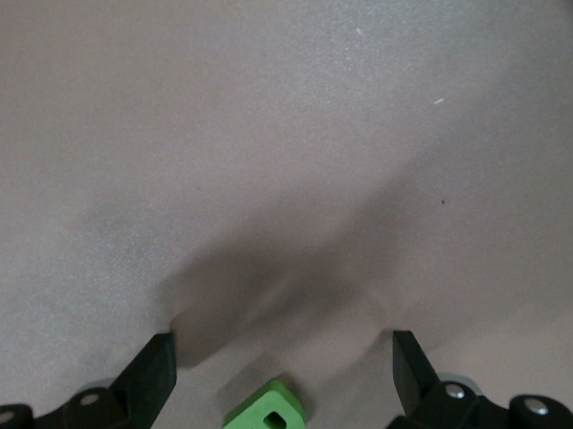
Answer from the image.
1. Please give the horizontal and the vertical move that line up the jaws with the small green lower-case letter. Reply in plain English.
3 millimetres to the left and 21 millimetres down, then it's aligned.
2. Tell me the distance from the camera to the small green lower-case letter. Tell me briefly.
It's roughly 147 millimetres from the lens.
